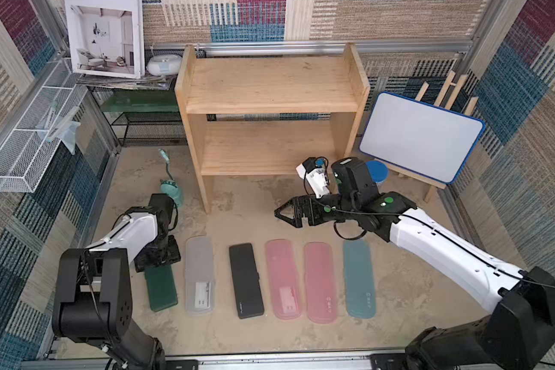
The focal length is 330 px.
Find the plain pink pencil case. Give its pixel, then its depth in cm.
(319, 272), 91.0 cm
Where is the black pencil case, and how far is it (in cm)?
(247, 288), 86.4 cm
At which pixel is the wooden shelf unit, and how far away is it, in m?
(241, 115), 1.193 m
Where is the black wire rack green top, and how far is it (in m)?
(139, 118), 1.171 m
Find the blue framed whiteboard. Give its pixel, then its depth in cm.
(397, 125), 95.0 cm
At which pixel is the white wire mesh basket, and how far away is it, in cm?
(19, 166), 71.5 cm
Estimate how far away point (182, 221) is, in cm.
102.4
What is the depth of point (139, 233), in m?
0.601
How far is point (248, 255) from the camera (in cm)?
92.5
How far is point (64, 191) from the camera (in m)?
0.959
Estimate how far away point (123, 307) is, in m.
0.478
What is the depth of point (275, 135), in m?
0.959
